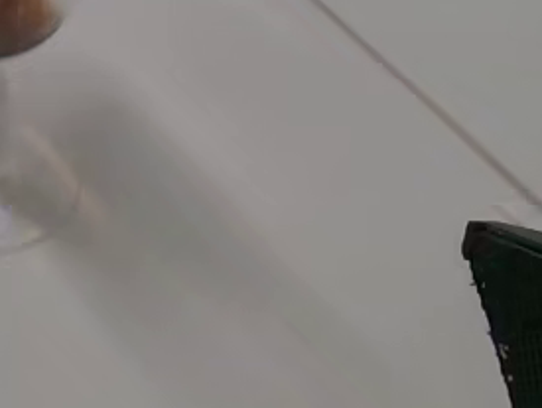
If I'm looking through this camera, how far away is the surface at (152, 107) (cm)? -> Along the camera's viewing axis, the surface at (152, 107) is 35.8 centimeters out.
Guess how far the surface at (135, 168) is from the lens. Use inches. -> The distance between the lens and the surface at (135, 168) is 13.2 inches.
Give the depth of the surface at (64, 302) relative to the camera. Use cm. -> The surface at (64, 302) appears at a camera distance of 29.1 centimeters.
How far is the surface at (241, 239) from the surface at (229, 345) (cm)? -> The actual distance between the surface at (241, 239) and the surface at (229, 345) is close to 5.0 centimeters.
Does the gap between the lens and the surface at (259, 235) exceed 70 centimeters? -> no
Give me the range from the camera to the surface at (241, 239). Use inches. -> In camera coordinates, the surface at (241, 239) has a depth of 12.9 inches.
